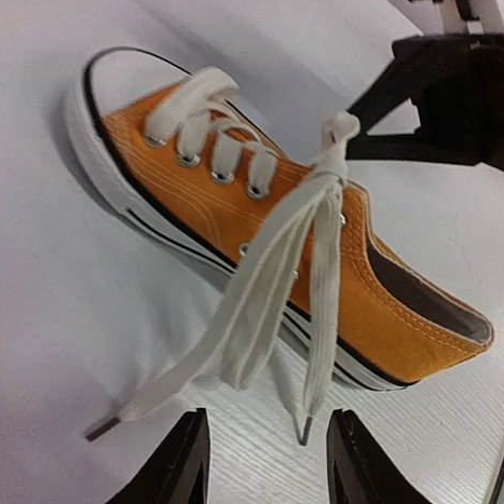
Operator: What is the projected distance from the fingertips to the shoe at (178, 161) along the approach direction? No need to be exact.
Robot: About 0.09 metres, forward only.
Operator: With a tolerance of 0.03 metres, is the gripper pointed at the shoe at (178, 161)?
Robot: No.
